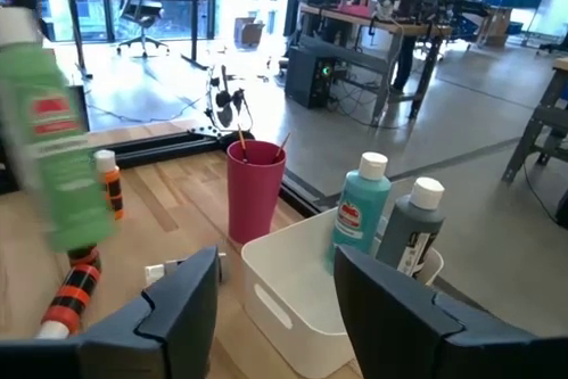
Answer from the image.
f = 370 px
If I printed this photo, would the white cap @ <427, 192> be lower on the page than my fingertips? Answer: No.
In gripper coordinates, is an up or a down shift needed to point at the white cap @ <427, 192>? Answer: Down.
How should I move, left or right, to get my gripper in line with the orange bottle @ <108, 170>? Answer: Left.
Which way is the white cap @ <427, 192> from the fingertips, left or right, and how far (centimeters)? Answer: Right by 16.0 cm.
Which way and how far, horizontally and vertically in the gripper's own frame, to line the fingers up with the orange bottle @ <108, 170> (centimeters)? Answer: Left by 20.3 cm, down by 8.2 cm.
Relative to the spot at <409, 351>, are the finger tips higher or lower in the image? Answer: Higher.
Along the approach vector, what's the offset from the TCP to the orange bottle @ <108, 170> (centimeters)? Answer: 38.9 cm.
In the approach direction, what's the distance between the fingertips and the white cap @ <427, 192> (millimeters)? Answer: 239 mm.
